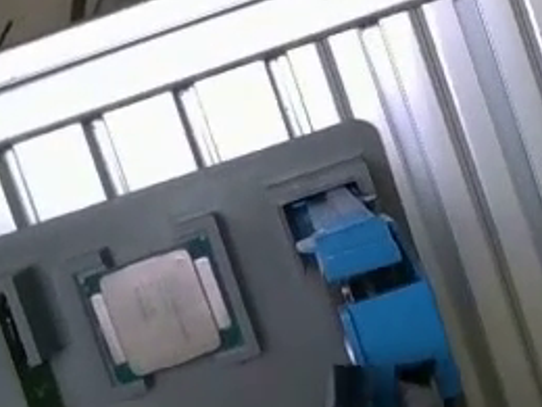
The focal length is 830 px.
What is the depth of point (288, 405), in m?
0.330
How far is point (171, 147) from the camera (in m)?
0.344
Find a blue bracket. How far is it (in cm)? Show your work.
Pixel: (390, 320)
Opposite edges: (341, 317), (423, 277)
Size in the image = √((423 − 341)² + (317 − 277)²) = 91 px
Physical size ≈ 2.2 cm
Distance = focal length × physical size / size in the image = 830 × 2.2 / 91 = 20.1 cm
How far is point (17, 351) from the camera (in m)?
0.321
